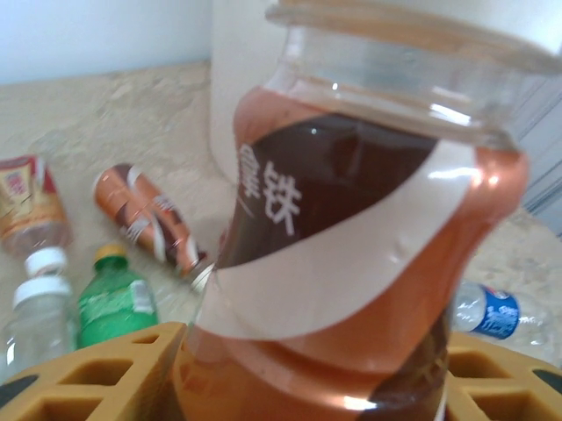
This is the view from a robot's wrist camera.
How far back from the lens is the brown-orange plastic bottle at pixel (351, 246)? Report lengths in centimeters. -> 5.5 centimetres
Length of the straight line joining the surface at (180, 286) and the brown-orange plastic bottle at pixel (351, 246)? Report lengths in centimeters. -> 33.7 centimetres
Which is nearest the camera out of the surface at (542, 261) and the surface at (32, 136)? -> the surface at (32, 136)
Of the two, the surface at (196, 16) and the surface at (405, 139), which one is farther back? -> the surface at (196, 16)
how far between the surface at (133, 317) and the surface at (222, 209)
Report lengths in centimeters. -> 19.1 centimetres
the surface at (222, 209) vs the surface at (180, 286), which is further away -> the surface at (222, 209)
